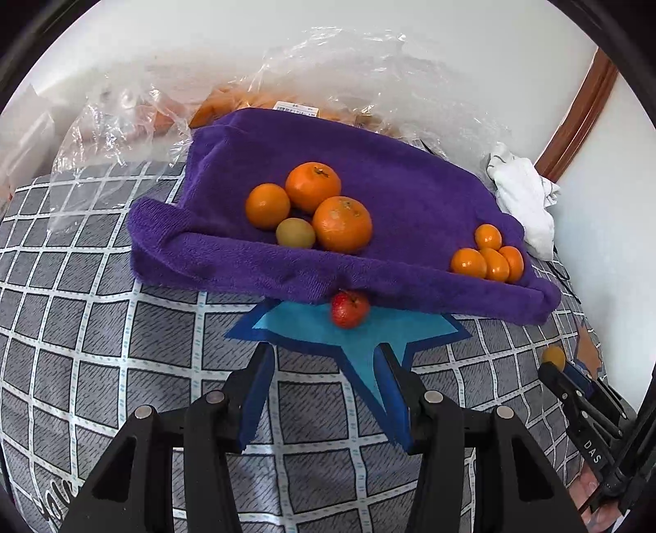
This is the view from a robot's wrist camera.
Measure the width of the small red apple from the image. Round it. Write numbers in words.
Two centimetres.
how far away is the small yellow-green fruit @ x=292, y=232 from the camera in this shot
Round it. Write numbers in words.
Fifteen centimetres.
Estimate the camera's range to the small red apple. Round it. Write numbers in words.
Fourteen centimetres.
